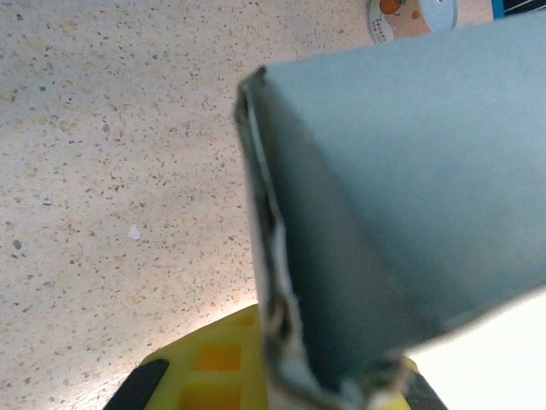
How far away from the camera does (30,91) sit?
19.1cm

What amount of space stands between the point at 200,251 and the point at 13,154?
129 mm

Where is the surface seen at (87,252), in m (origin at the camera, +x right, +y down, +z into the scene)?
(-0.116, 0.030, 0.206)

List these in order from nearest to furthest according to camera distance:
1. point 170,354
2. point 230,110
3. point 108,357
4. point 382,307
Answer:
point 382,307, point 170,354, point 108,357, point 230,110

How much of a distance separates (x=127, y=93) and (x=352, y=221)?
0.720ft

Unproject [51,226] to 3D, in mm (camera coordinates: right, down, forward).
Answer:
(-132, 13, 196)

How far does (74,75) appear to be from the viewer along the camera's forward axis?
0.670 ft

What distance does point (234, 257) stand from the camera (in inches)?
10.45

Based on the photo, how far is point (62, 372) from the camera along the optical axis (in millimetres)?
197

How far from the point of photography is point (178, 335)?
0.782ft

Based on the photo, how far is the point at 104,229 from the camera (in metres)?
0.212

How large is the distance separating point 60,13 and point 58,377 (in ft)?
0.720

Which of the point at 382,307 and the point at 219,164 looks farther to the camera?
the point at 219,164

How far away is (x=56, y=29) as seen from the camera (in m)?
0.199

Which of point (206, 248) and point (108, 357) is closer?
point (108, 357)

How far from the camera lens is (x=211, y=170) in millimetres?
256

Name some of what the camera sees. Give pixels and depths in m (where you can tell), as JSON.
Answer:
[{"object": "raised panel", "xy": [409, 171]}, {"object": "small orange can", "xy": [409, 17], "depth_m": 0.332}]

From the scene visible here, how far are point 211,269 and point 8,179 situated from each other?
0.138m
